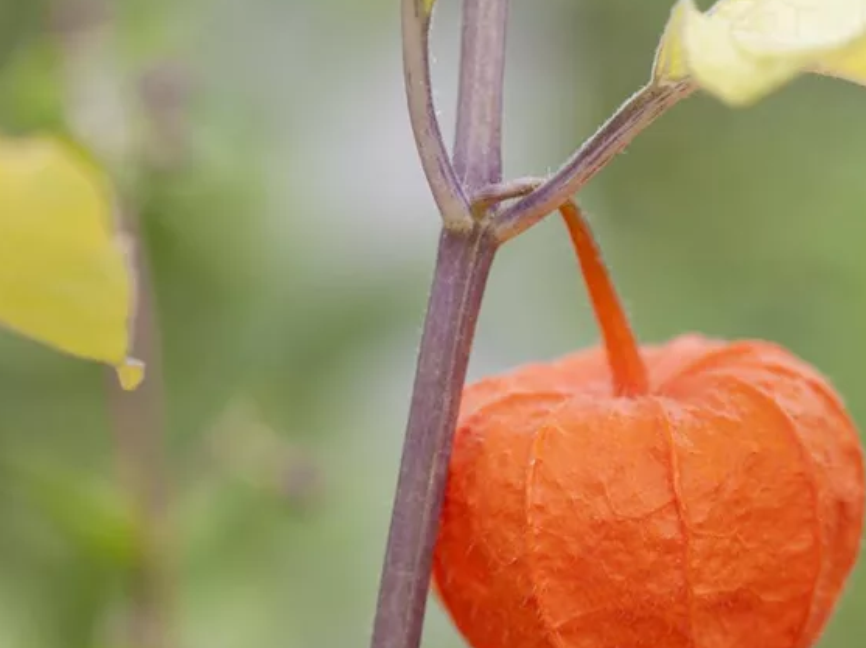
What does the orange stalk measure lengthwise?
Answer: 0.024 m.
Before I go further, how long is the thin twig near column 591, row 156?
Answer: 0.024 m.
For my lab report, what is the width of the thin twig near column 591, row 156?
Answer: 0.003 m.
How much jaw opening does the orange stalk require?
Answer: 0.003 m.
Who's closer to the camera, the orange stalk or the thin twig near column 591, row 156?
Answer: The thin twig.
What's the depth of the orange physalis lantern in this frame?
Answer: 0.277 m.
